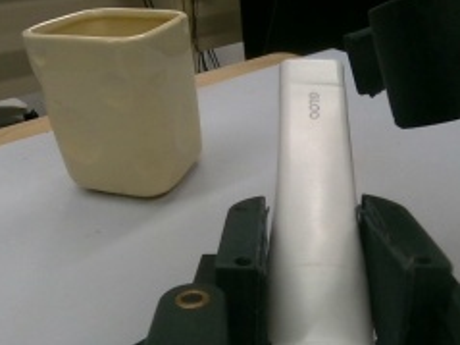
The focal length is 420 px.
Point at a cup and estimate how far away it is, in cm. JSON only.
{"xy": [108, 54], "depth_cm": 23.0}
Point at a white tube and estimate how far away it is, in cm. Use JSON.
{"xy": [322, 334], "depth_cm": 7.5}
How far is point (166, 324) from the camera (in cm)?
6.3
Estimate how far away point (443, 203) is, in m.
0.288
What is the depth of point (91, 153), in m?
0.273
